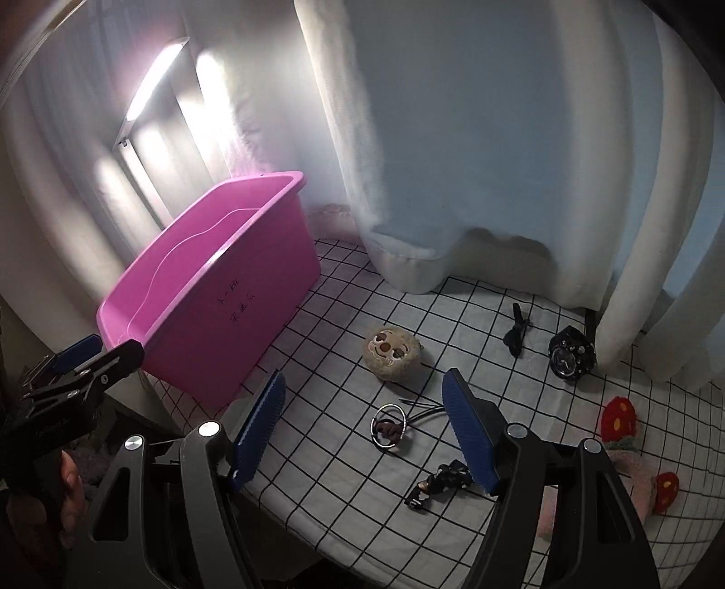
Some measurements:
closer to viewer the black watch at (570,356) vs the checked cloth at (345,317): the black watch
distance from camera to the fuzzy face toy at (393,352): 0.324 m
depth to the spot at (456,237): 0.370 m
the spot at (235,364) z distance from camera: 0.359 m
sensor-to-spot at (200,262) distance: 0.471 m
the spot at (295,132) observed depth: 0.385 m
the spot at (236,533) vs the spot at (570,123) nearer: the spot at (236,533)
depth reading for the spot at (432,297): 0.414 m
